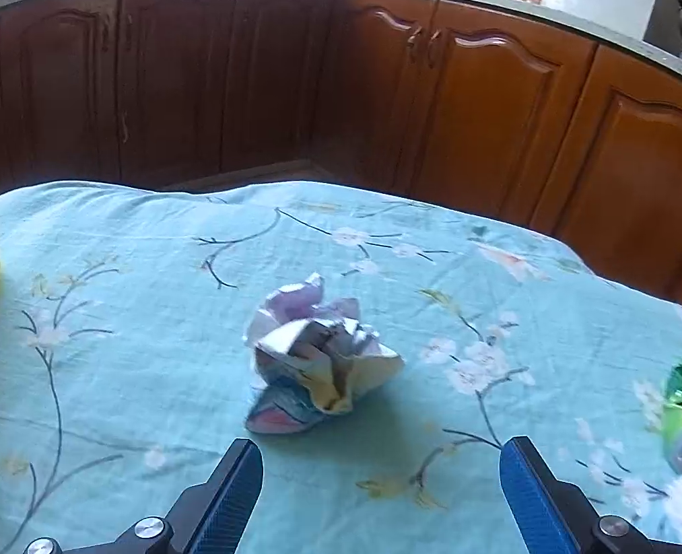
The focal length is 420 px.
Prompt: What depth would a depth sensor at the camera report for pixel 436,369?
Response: Approximately 0.235 metres.

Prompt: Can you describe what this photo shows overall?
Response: A two-fingered gripper points at a crumpled, paper-like wad resting on a flowered cloth. Part of a green object shows at the right edge. Wooden cabinets with curved panels stand in the background.

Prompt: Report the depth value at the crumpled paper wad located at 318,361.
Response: About 0.175 metres from the camera.

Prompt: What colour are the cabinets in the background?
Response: The cabinets are reddish brown.

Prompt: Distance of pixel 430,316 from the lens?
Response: It's roughly 0.271 metres from the lens.

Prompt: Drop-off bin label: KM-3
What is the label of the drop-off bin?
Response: The drop-off bin is labelled KM-3.

